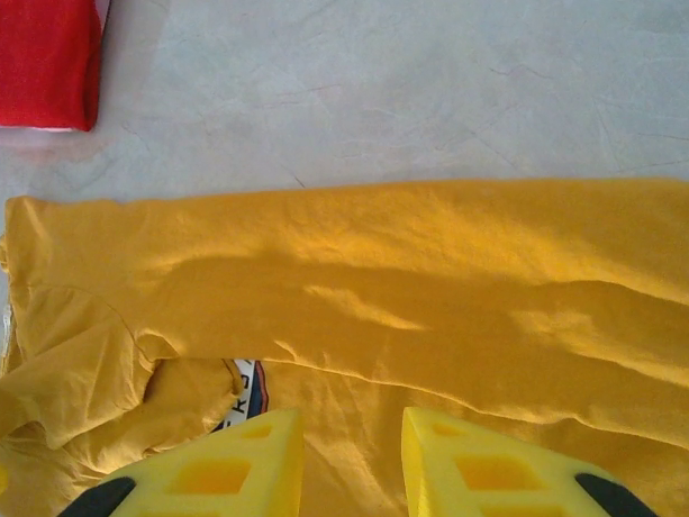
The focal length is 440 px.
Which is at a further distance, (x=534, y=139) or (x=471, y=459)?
(x=534, y=139)

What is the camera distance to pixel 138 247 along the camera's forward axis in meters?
0.322

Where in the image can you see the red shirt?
(41, 55)

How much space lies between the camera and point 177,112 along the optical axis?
1.072ft

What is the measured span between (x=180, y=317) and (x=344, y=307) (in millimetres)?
119

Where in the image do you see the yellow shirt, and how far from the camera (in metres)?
(441, 297), 0.210 metres

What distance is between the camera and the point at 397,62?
0.241 m

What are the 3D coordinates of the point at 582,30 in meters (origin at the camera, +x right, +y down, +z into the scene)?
(0.107, -0.102, 0.197)

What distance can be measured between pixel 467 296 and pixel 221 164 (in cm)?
18.5

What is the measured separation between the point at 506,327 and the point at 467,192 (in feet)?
0.214

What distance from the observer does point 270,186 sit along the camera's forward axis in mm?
274

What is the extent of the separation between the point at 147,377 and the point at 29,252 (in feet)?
0.639

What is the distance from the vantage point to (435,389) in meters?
0.203

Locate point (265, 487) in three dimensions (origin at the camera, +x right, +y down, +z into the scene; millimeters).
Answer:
(-11, 32, 61)

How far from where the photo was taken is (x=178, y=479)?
66 mm

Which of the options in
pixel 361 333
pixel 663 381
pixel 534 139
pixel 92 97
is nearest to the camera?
pixel 663 381

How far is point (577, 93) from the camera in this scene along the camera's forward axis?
195mm

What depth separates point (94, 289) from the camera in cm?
34.0

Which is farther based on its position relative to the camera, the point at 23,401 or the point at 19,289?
the point at 19,289
